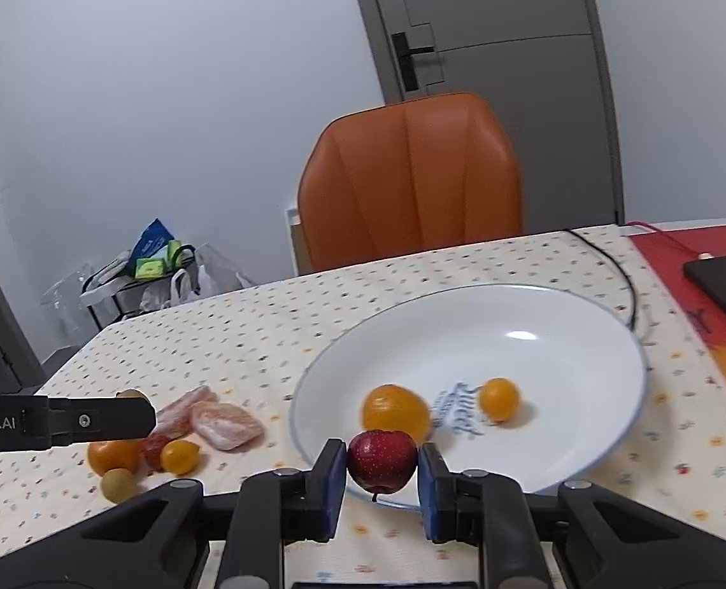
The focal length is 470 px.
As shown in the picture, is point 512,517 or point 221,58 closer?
point 512,517

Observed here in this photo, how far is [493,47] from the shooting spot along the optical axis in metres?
1.593

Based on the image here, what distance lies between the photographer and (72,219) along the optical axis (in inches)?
85.79

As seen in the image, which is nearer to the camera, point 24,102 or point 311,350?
point 311,350

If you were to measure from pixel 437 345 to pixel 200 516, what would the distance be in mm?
273

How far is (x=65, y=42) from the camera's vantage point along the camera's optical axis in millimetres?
1755

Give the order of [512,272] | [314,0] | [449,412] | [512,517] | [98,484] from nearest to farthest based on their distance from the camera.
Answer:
[512,517] → [449,412] → [98,484] → [512,272] → [314,0]

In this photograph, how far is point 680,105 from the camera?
1040 mm

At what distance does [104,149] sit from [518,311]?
7.471ft

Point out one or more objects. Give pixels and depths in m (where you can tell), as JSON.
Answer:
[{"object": "smaller orange fruit", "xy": [500, 399], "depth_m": 0.255}, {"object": "black cable", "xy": [633, 294]}, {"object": "small red fruit", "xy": [382, 458], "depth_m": 0.121}]

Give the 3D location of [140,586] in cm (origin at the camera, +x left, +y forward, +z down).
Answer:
(3.1, 5.0, 3.8)

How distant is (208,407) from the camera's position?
338mm

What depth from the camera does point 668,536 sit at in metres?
0.060

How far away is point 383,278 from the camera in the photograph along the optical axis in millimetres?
517

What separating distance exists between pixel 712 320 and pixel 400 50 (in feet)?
5.474

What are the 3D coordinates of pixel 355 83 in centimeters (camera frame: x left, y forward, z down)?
(3.6, 175.2, -84.1)

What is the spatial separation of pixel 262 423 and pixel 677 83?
1.352m

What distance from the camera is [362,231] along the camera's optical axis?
105.0 centimetres
